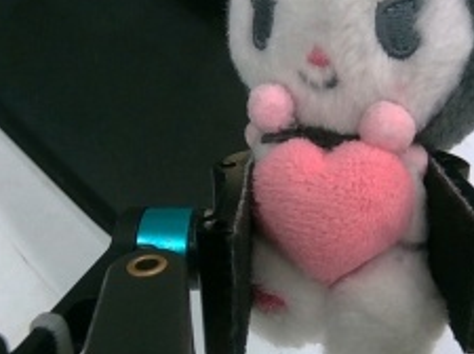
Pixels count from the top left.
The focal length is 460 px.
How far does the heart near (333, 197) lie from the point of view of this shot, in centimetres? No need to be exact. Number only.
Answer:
8
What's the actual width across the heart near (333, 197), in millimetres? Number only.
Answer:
29
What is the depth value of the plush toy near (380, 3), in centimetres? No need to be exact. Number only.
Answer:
8
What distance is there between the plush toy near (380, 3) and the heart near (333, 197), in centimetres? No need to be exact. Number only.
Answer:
4
